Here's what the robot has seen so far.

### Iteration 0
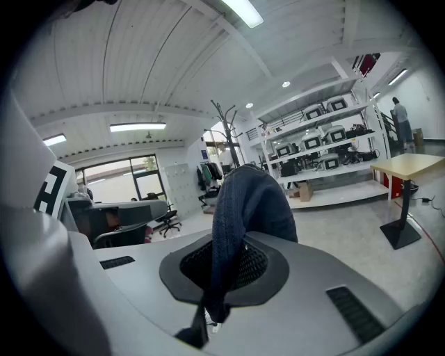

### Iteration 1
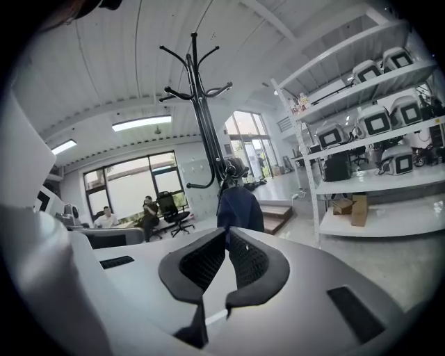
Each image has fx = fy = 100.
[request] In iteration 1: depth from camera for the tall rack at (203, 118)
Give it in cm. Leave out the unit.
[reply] 33
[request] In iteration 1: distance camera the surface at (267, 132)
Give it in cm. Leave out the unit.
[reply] 596
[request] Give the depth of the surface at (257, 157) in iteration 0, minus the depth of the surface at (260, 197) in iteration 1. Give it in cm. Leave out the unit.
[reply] 538
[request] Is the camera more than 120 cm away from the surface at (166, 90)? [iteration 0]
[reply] yep
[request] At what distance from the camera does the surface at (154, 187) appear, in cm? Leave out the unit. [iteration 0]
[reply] 346
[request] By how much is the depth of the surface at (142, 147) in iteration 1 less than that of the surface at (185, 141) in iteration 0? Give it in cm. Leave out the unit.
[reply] 139
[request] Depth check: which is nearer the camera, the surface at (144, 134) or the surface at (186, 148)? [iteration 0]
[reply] surface at (144, 134)
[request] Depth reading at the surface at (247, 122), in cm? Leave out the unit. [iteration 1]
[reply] 572
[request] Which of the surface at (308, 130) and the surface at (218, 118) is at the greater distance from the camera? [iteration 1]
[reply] surface at (218, 118)
